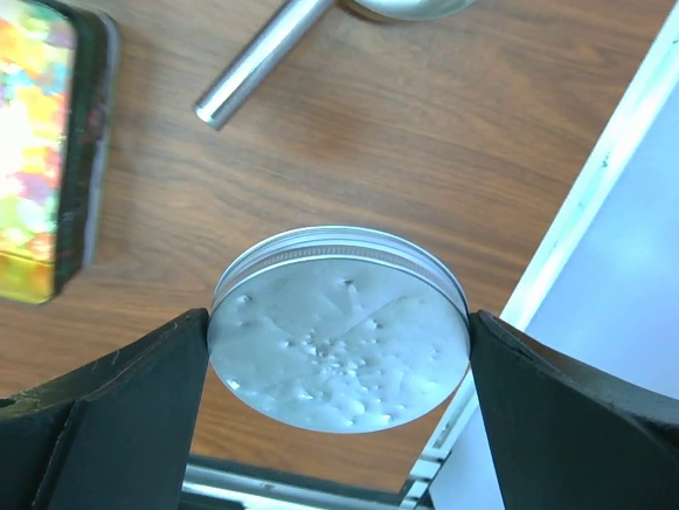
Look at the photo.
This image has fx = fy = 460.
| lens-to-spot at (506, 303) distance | 36.4 cm. |
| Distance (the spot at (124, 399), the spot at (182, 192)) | 24.1 cm. |
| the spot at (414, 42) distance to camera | 28.1 cm. |
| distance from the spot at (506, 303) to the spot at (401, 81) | 19.0 cm. |
